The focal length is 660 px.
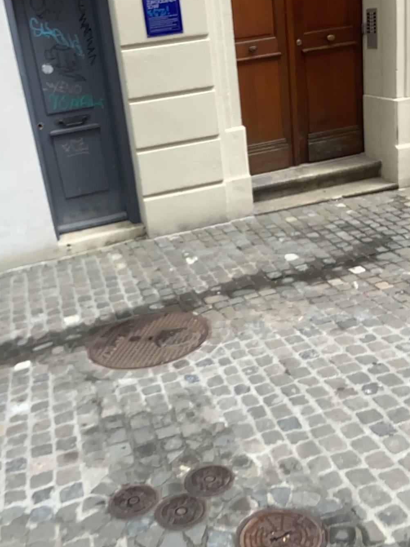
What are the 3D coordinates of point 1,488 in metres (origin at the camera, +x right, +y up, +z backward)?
(-0.81, -0.85, -2.63)

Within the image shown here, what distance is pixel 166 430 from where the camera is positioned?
285 cm

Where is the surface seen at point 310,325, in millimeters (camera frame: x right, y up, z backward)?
(574, -285, -3595)

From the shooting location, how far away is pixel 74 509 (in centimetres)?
244

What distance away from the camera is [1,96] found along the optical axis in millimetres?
4582

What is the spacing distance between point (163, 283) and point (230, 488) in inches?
86.4

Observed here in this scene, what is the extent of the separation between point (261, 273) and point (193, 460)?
1944mm

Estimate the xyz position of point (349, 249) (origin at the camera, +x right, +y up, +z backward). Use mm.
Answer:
(1017, 169, -4599)

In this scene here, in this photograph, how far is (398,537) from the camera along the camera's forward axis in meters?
2.09

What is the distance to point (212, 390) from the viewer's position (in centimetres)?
311

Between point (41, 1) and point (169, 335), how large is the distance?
2.65 m

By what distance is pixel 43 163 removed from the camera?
193 inches

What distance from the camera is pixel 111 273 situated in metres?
4.71

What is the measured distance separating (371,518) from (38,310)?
2759 millimetres

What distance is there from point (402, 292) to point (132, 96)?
2.42m

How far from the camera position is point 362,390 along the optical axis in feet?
9.55

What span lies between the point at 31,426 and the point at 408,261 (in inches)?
101

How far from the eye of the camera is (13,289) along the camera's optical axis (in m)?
4.67
